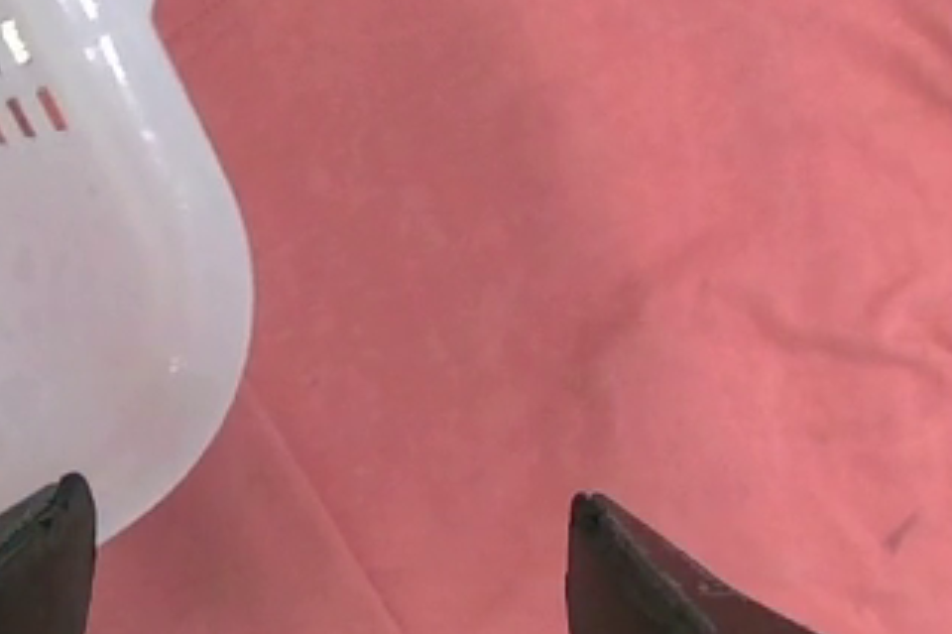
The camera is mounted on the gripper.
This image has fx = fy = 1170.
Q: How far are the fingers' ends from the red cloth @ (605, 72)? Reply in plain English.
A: I'd put it at 19.1 centimeters.
